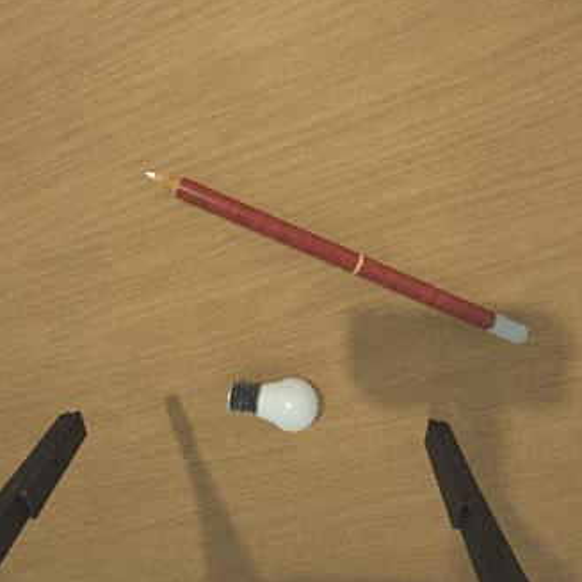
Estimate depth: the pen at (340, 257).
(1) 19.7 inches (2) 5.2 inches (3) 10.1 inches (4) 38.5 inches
(2)

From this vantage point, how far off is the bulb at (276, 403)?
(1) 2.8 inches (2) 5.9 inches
(2)

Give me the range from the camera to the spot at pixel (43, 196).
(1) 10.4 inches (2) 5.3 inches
(2)

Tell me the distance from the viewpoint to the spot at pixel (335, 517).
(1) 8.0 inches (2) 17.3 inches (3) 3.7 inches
(1)

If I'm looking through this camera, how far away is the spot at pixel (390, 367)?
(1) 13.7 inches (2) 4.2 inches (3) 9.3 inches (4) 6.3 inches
(4)

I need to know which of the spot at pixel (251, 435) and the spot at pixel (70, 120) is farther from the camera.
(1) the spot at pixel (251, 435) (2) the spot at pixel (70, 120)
(1)

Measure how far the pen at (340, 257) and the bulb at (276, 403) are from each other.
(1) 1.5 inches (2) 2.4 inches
(2)

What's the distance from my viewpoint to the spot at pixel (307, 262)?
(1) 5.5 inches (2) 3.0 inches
(1)

